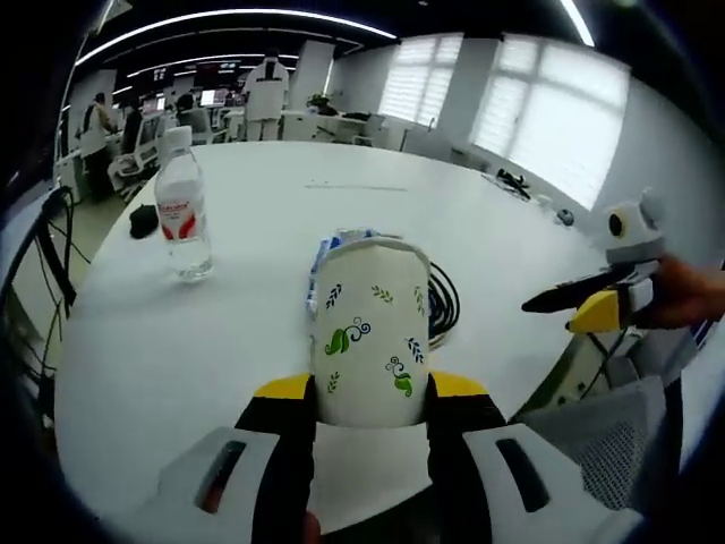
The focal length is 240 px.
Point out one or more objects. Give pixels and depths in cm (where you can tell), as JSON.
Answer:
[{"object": "clear water bottle", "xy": [185, 217]}, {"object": "white table", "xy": [227, 340], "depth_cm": 19.6}, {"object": "paper cup", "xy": [370, 340], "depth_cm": 9.2}, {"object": "coiled black cable", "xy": [442, 300]}, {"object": "blue packet", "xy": [332, 243]}]

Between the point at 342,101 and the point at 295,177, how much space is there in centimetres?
616.1

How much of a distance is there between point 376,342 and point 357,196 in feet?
1.597

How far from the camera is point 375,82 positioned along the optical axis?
4.078 metres

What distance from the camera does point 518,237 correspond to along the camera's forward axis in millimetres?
621

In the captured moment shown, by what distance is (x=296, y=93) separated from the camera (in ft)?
14.398

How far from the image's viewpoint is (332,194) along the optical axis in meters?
0.514

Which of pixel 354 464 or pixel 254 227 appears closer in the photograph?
pixel 354 464

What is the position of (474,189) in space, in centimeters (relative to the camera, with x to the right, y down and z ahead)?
(45.0, -34.9, 93.7)

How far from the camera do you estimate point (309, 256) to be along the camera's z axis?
325mm

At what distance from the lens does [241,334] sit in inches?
8.15

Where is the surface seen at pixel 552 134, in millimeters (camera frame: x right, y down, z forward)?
(1910, -1426, 1669)

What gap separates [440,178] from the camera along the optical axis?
0.917 metres

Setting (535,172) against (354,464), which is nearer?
(354,464)

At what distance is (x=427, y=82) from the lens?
3.004 m

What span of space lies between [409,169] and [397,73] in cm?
438.1

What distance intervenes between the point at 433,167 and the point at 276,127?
226.5 centimetres

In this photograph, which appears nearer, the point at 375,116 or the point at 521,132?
the point at 521,132
